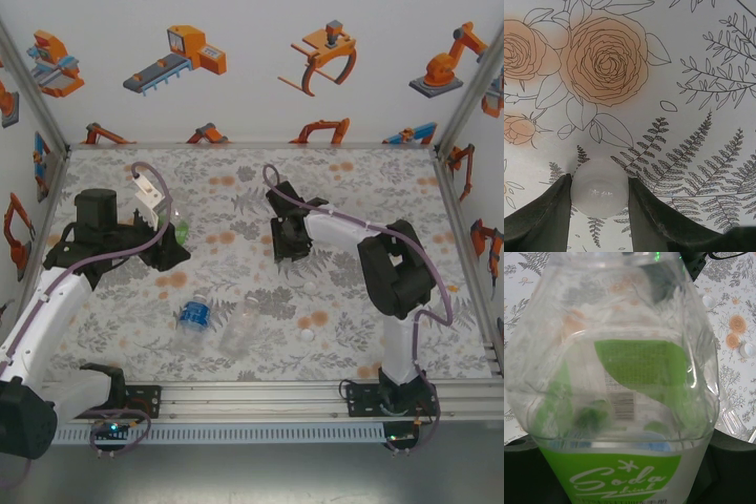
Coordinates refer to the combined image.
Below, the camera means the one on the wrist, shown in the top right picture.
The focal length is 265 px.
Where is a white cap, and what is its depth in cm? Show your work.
Position in the image: (600, 188)
Opposite edges: (599, 158), (599, 218)
Apparent span = 218 − 158 = 60 px
Physical span ≈ 3.2 cm
Distance = focal length × physical span ÷ apparent span = 265 × 3.2 ÷ 60 = 14.1 cm
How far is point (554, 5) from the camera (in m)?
0.108
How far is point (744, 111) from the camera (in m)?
0.124
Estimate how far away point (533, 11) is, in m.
0.110
